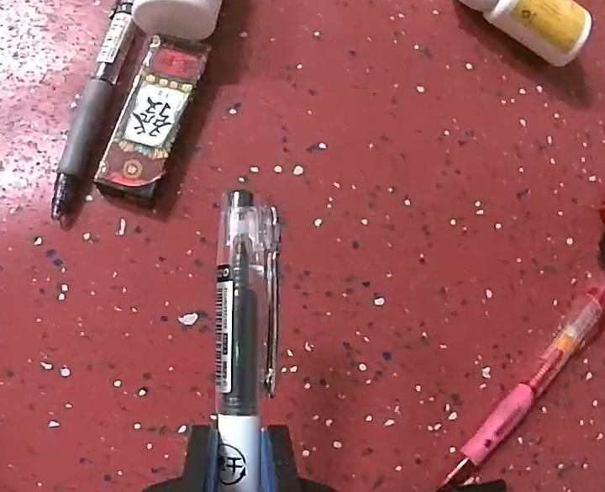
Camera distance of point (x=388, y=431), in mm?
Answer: 189 millimetres or so.
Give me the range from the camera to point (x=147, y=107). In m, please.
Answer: I'd estimate 0.178 metres.
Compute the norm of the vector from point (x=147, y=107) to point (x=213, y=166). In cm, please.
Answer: About 3.3 centimetres, straight-line.
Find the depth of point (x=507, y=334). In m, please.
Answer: Close to 0.204 metres.
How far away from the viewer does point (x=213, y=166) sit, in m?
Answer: It's about 0.190 metres away.
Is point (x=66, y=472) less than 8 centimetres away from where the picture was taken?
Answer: no
